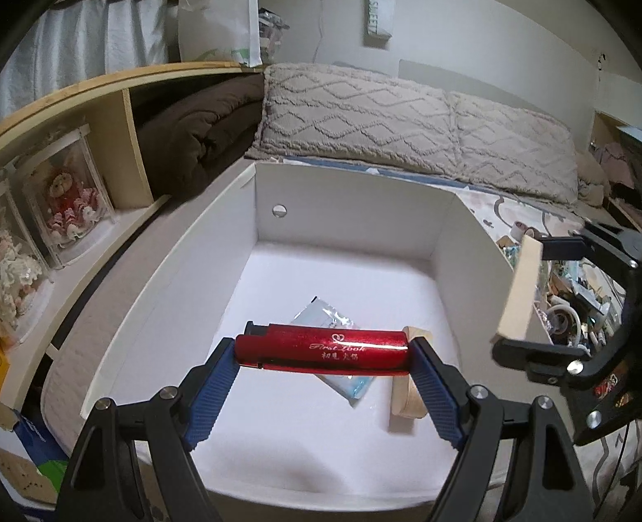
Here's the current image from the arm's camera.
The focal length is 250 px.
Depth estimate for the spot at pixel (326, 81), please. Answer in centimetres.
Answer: 65.6
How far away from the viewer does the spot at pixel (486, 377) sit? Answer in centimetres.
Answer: 17.4
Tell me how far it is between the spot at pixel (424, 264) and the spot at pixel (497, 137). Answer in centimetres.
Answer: 74.4
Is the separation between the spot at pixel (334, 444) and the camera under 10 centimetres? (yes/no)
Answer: no
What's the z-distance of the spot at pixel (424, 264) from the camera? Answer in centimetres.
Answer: 34.7
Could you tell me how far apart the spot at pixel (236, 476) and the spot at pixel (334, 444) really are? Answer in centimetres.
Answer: 8.2
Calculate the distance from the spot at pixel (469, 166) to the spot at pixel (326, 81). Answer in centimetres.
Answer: 54.1
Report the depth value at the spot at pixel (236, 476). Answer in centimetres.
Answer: 13.0
